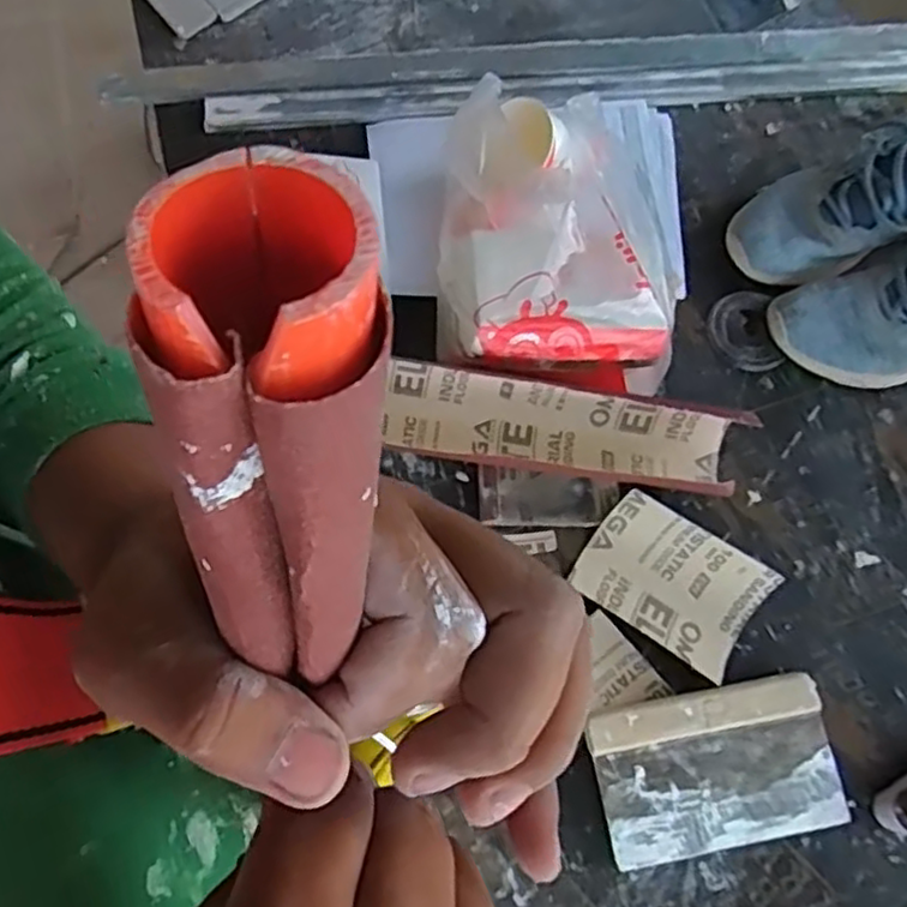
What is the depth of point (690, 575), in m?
0.637
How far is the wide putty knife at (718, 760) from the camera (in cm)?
61.2
